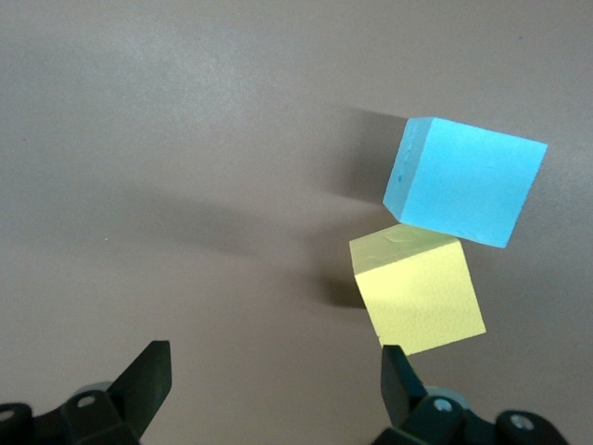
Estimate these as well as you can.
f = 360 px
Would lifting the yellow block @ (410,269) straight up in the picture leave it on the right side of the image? Yes
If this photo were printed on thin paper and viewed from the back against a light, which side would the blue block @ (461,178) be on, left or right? Left
